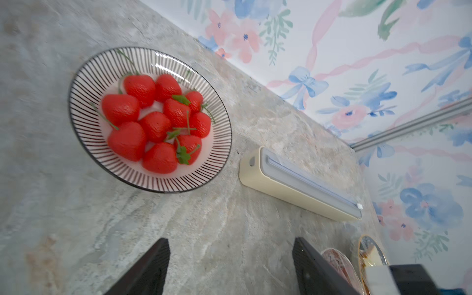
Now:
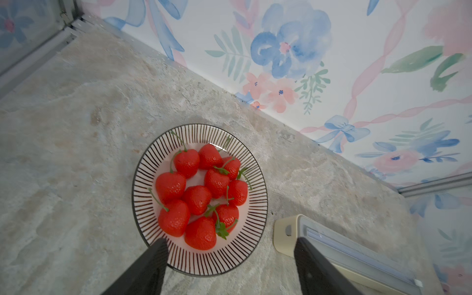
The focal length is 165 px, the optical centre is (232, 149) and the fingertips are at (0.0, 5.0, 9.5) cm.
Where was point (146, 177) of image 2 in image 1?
[87, 95]
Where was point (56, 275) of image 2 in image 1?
out of view
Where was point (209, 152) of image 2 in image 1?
[167, 81]
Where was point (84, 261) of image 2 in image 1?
[13, 182]
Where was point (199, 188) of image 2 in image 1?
[155, 113]
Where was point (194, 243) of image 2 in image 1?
[152, 166]
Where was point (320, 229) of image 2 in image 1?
[281, 160]
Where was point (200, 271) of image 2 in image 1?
[160, 188]
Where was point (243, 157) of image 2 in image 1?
[206, 93]
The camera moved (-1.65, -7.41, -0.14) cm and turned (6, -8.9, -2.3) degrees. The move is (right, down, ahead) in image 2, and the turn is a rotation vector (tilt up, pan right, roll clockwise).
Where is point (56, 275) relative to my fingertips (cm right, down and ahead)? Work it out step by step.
Match in image 1: out of view, so can't triangulate
Estimated depth: about 16.3 cm
Right of the camera: about -17.4 cm
Down from the camera: about 11.6 cm
Offset = (right, down, depth) - fingertips = (-17.4, 11.6, 16.3) - (0.0, 5.0, 9.5) = (-17.4, 6.6, 6.8) cm
Between the fingers? no
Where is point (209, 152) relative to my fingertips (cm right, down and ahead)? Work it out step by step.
Match in image 1: (167, 81)
Lens distortion: small, but non-square pixels can throw off triangulation
Estimated depth: about 26.1 cm
Right of the camera = (x - centre x) * depth / focal length = (209 - 232) * 26.1 / 165 = -3.6 cm
Down from the camera = (y - centre y) * depth / focal length = (152 - 149) * 26.1 / 165 = 0.5 cm
Offset = (right, down, depth) - fingertips = (-3.6, 0.5, 26.1) - (0.0, 5.0, 9.5) = (-3.6, -4.5, 16.6) cm
Between the fingers? no
